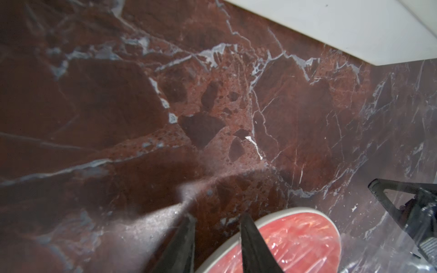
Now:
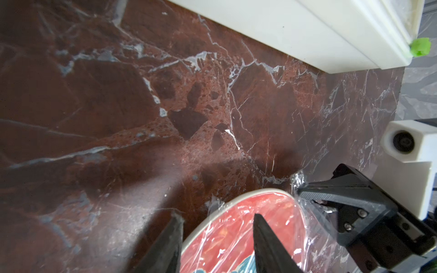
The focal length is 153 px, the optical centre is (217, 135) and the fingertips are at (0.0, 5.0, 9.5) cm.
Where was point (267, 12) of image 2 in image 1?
out of view
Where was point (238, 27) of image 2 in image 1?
[266, 11]
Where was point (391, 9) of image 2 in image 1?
out of view
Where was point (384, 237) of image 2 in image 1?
out of view
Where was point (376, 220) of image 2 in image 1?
out of view
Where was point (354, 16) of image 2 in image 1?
out of view
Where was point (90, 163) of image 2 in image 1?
[90, 177]
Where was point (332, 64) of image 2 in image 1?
[381, 54]
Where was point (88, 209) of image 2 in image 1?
[90, 229]
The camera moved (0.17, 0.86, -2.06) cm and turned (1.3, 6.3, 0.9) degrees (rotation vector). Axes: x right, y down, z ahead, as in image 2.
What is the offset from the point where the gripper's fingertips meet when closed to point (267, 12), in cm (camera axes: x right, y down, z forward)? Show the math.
In image 1: out of view, so can't triangulate
Depth ≈ 10.2 cm
Right of the camera ≈ 3.3 cm
Down from the camera ≈ -7.7 cm
Offset = (right, down, depth) - fingertips = (3.3, -7.7, 10.2) - (0.0, 5.0, 9.5) = (3.3, -12.7, 0.7) cm
Between the fingers? no
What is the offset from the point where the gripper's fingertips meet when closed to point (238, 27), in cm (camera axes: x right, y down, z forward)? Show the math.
In image 1: (266, 11)
Lens distortion: small
With the camera's turn undone = (266, 11) rotated by (-1.3, -6.3, -0.9) degrees = (246, 19)
Disparity in x = 246 - 238 = 8 px, too small to triangulate
Depth ≈ 12.5 cm
Right of the camera ≈ 1.7 cm
Down from the camera ≈ -8.3 cm
Offset = (right, down, depth) - fingertips = (1.7, -8.3, 12.5) - (0.0, 5.0, 9.5) = (1.7, -13.3, 3.0) cm
Between the fingers? no
